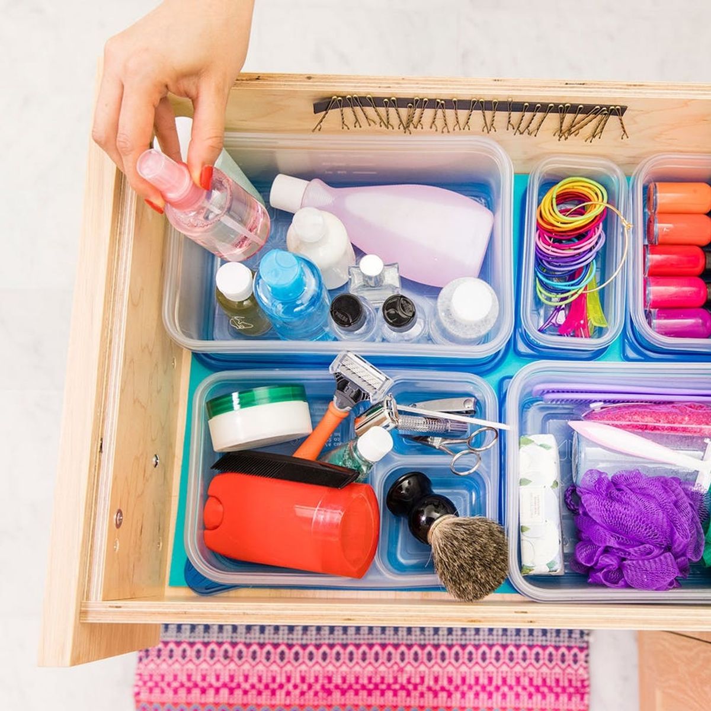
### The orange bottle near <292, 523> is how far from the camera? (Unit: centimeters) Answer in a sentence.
Relative to the camera, the orange bottle near <292, 523> sits at a depth of 70.4 cm.

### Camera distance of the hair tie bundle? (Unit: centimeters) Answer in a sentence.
The distance between the lens and the hair tie bundle is 77.3 cm.

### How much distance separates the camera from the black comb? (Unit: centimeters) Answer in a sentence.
The range from the camera to the black comb is 71.8 cm.

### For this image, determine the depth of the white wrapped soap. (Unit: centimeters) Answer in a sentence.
In camera coordinates, the white wrapped soap has a depth of 75.0 cm.

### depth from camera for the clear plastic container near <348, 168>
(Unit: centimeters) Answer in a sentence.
From where the picture was taken, the clear plastic container near <348, 168> is about 79.8 cm away.

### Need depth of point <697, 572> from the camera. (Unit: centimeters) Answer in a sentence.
Point <697, 572> appears at a camera distance of 77.7 cm.

